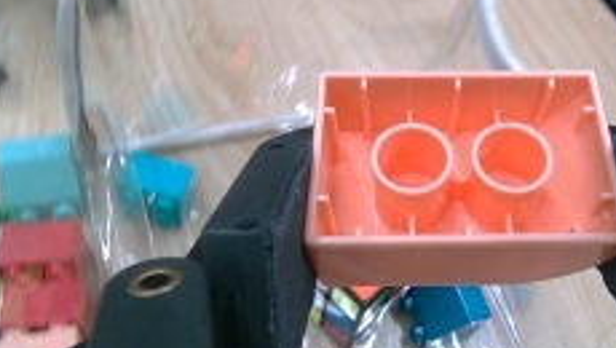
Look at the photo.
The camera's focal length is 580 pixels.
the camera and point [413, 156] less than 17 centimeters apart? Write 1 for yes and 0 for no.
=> 1
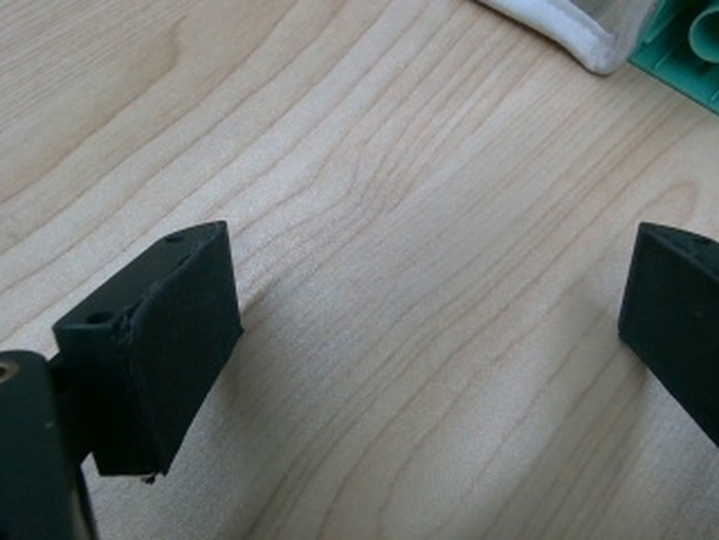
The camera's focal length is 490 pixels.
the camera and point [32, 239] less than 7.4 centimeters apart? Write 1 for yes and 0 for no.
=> 0
